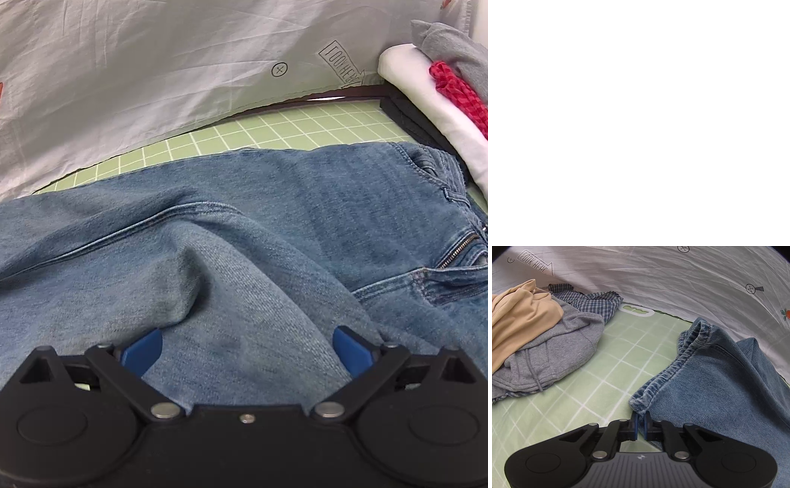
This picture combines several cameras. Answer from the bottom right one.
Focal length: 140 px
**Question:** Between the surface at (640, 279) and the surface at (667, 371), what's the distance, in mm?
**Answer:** 278 mm

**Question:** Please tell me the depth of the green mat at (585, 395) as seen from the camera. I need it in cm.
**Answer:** 17.9 cm

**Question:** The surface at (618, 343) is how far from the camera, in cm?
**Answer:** 24.1 cm

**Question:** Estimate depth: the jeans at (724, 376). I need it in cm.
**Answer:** 18.2 cm

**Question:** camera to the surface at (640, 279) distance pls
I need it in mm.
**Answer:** 296 mm

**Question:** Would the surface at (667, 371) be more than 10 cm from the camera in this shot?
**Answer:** Yes

